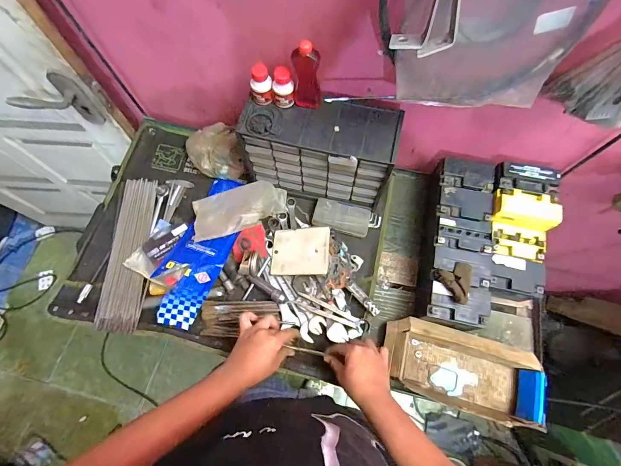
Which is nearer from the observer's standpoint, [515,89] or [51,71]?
[515,89]

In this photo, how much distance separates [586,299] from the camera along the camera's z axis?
1.254 meters

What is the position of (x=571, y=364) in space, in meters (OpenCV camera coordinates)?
(1.004, 0.504, 1.242)

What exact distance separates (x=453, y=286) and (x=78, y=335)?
1.499 metres

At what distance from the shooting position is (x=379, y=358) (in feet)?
1.817

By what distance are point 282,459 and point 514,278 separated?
55.4cm

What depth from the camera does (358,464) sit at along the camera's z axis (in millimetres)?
315

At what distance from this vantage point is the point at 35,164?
1014 millimetres

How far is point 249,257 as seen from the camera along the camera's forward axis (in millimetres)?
669

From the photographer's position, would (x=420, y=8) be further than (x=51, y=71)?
No

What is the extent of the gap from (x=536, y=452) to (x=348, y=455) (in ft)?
4.131

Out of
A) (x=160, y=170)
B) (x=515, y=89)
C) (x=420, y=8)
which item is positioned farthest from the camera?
(x=160, y=170)

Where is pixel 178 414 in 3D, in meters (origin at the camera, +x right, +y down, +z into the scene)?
(-0.181, 0.249, 0.444)

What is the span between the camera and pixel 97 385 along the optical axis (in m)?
1.308

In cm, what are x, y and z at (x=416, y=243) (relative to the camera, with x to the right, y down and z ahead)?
(24.6, 2.4, 74.7)

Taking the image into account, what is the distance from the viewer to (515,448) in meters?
1.199

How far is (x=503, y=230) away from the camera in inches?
26.13

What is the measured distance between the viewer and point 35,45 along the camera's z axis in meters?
0.595

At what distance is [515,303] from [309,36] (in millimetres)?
681

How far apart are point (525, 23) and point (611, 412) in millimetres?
1022

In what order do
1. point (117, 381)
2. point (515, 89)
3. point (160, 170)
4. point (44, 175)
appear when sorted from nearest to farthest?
point (515, 89)
point (160, 170)
point (44, 175)
point (117, 381)

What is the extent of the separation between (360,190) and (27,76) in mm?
728

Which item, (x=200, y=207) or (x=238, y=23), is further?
(x=200, y=207)
